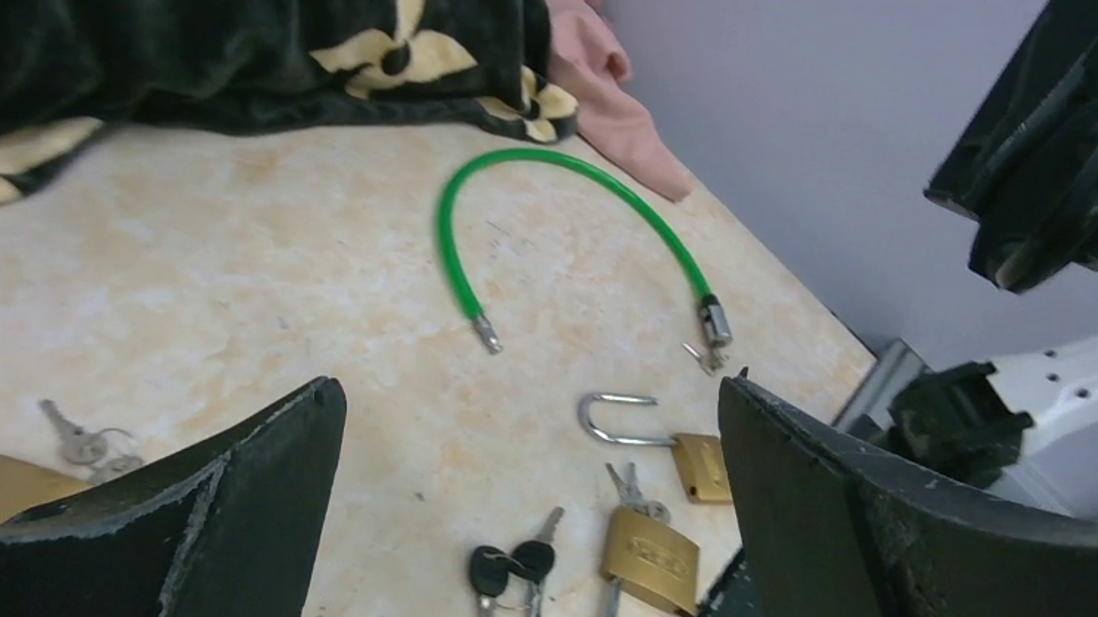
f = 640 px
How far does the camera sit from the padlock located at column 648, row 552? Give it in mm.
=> Close to 420 mm.
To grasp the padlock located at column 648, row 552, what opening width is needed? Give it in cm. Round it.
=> Roughly 7 cm.
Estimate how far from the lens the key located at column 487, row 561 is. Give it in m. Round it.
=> About 0.37 m.
